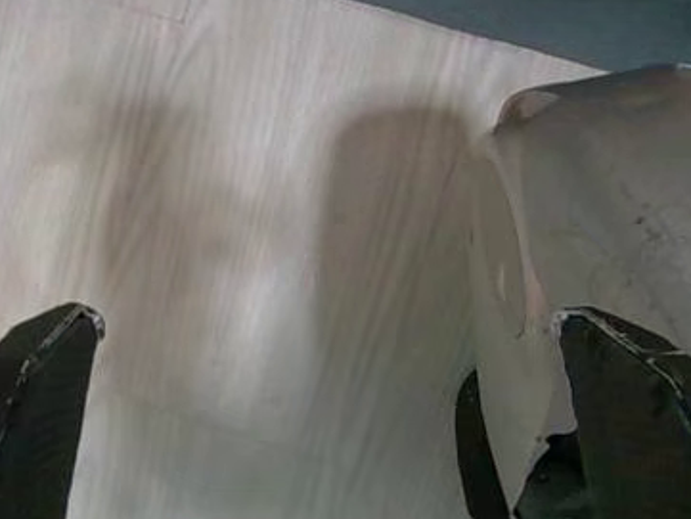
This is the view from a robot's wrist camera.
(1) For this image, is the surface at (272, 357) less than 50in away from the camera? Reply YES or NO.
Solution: YES
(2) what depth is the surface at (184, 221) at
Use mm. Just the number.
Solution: 495
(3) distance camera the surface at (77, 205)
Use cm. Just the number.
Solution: 49.5
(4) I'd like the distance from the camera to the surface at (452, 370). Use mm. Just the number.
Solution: 506
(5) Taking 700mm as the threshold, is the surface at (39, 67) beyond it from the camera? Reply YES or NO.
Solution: NO
